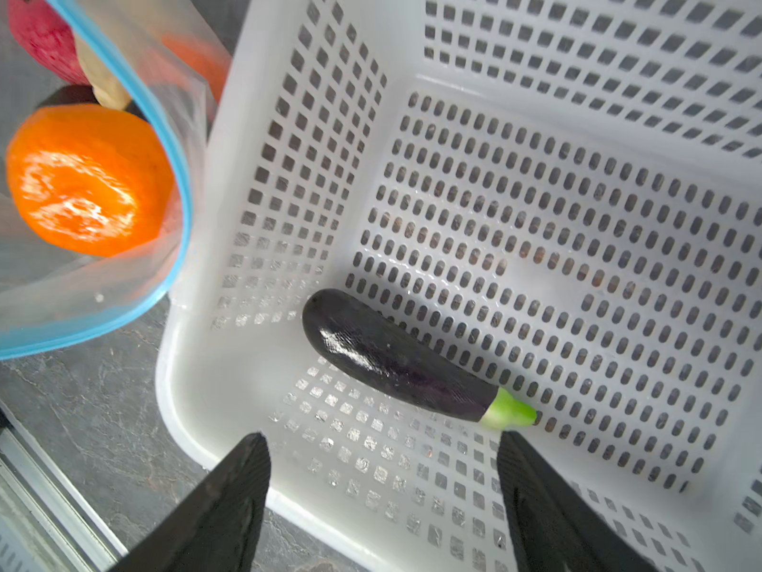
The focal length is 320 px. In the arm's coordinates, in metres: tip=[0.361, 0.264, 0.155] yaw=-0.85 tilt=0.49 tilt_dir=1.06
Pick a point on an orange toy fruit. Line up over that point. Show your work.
Orange toy fruit: at (90, 179)
Going straight down, the gripper lands at: (408, 361)
Gap right in the picture ≈ -0.116 m
Gap up in the picture ≈ 0.085 m
Picture right, in the arm's axes = (cos(yaw), sin(yaw)) = (cos(-0.85), sin(-0.85)) = (0.660, -0.751)
Picture up, in the arm's axes = (-sin(yaw), cos(yaw)) = (0.751, 0.660)
Move = gap right * picture right + gap up * picture up = -0.116 * (0.660, -0.751) + 0.085 * (0.751, 0.660) = (-0.013, 0.143) m
New position = tip + move = (0.361, 0.264) + (-0.013, 0.143) = (0.348, 0.407) m
Length of the move = sqrt((-0.013)^2 + 0.143^2) = 0.144 m
Lined up before the move (within 0.02 m)? 0.144 >= 0.02, so no
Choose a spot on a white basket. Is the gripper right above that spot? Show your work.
White basket: at (563, 179)
Going straight down, the gripper lands at: (408, 361)
Gap right in the picture ≈ 0.098 m
Gap up in the picture ≈ 0.106 m
Picture right, in the arm's axes = (cos(yaw), sin(yaw)) = (cos(-0.85), sin(-0.85)) = (0.660, -0.751)
Picture up, in the arm's axes = (-sin(yaw), cos(yaw)) = (0.751, 0.660)
Move = gap right * picture right + gap up * picture up = 0.098 * (0.660, -0.751) + 0.106 * (0.751, 0.660) = (0.144, -0.004) m
New position = tip + move = (0.361, 0.264) + (0.144, -0.004) = (0.505, 0.260) m
Length of the move = sqrt(0.144^2 + (-0.004)^2) = 0.144 m
Lined up (within 0.02 m)? 0.144 >= 0.02, so no
